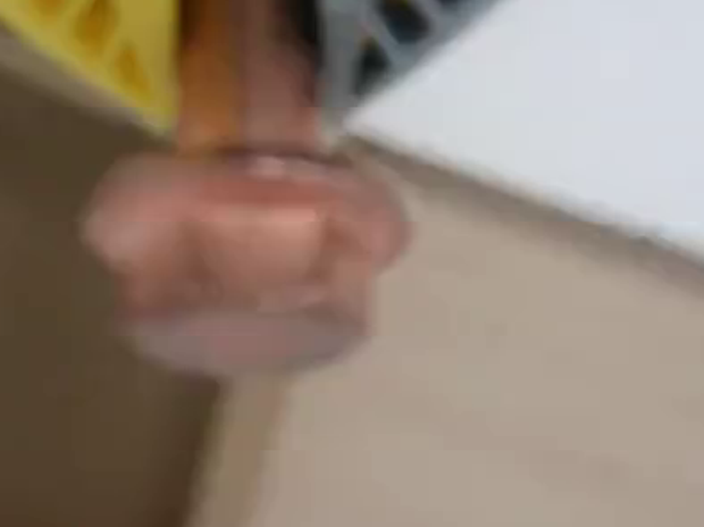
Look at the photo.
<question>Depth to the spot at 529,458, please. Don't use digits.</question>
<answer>Thirty-three centimetres.</answer>
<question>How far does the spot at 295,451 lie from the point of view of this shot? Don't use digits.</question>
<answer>Thirty-two centimetres.</answer>
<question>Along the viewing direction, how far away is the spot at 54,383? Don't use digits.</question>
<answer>Thirty-one centimetres.</answer>
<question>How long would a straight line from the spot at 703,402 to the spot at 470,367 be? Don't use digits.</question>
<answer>Nine centimetres.</answer>
